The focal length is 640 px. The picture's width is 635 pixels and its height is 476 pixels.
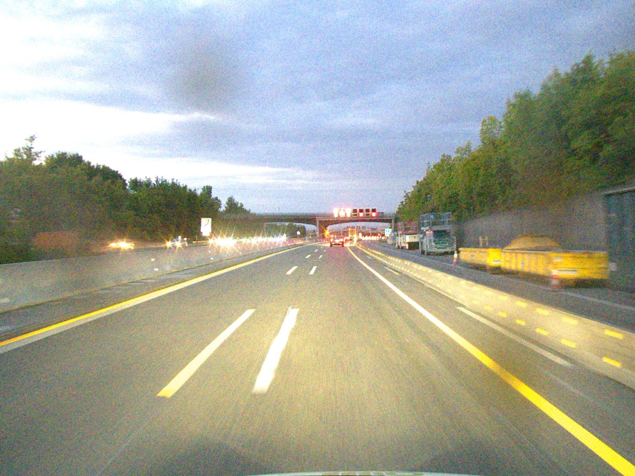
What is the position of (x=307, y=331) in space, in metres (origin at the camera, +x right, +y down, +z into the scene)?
(-0.15, 1.41, 10.19)

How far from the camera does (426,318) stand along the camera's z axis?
1174cm

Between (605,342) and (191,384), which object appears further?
(605,342)

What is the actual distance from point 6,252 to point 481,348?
52.5 feet

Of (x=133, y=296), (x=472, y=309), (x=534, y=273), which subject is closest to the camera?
(x=472, y=309)

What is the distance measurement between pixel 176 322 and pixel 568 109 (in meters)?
28.1

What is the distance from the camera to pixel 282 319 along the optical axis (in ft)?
37.6

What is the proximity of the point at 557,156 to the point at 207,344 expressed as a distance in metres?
31.1

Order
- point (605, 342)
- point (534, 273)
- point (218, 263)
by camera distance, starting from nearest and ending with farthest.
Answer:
point (605, 342) → point (534, 273) → point (218, 263)

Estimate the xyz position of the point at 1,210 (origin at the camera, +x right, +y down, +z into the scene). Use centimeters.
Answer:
(-3611, -298, 7459)

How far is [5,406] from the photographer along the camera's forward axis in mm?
5703

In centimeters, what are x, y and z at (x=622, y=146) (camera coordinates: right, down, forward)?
(1219, -350, 2525)

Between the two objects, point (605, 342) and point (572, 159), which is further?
point (572, 159)

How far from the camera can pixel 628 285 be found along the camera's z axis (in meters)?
15.6

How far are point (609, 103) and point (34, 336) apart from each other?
3170 cm

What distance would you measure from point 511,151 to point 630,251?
25658 mm

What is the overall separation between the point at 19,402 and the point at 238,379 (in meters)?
2.06

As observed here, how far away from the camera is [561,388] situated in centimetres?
631

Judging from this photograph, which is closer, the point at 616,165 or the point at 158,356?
the point at 158,356

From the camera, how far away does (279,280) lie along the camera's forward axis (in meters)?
21.1

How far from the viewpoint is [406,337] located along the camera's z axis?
9.60 meters

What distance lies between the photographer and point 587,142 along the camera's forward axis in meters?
32.0

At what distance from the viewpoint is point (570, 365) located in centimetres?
746
